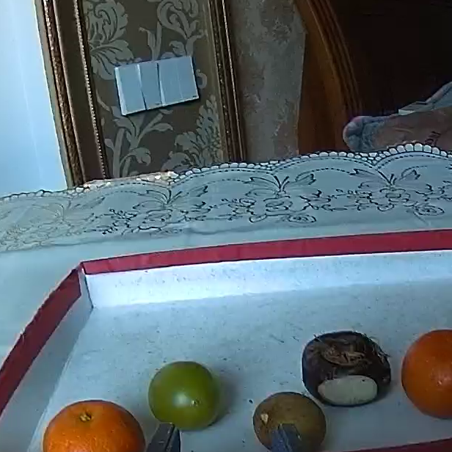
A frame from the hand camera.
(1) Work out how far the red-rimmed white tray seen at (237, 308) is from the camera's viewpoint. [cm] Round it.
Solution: It's 35 cm away.
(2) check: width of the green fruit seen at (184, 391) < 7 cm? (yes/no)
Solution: Yes
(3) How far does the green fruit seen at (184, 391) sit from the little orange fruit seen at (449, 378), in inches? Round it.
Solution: Best guess: 5 in.
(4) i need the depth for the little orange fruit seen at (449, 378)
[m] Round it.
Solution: Its depth is about 0.22 m.
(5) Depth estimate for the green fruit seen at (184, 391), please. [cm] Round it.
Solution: I'd estimate 24 cm.
